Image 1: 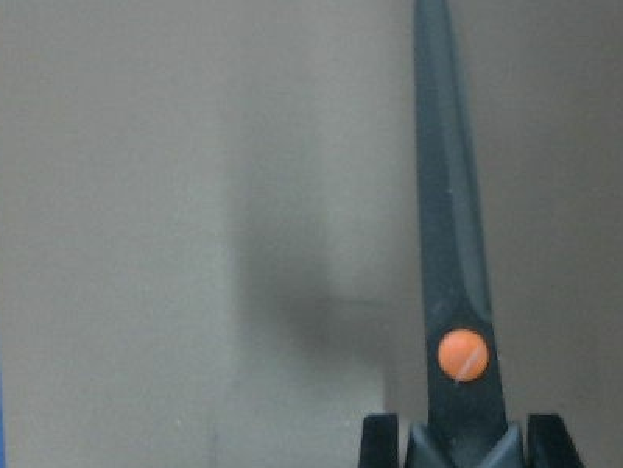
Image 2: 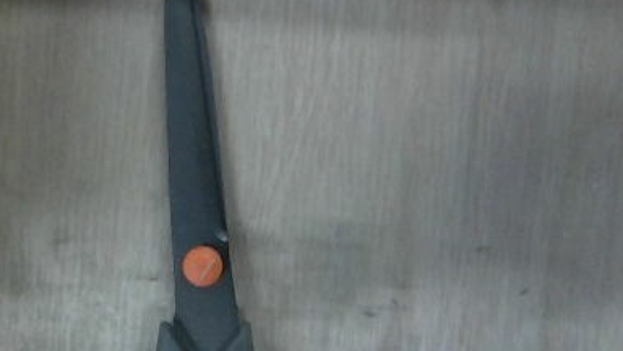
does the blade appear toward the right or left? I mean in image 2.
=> Left
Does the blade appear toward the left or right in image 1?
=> Right
